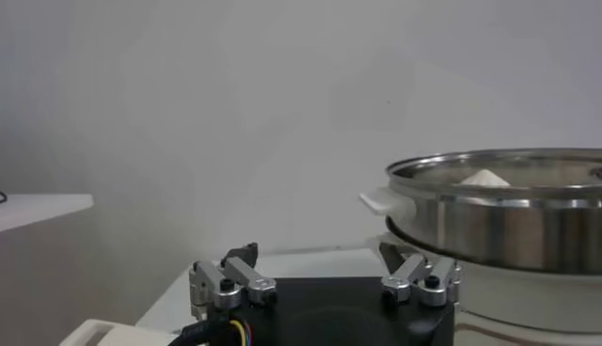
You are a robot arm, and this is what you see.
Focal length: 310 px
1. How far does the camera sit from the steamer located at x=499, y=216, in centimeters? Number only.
27.2
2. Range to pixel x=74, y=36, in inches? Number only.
26.5
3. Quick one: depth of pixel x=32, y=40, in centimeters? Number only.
67.7
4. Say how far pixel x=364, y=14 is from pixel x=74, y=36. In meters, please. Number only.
0.628
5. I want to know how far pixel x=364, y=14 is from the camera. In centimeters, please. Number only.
64.1
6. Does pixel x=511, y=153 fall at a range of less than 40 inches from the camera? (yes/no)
Yes.
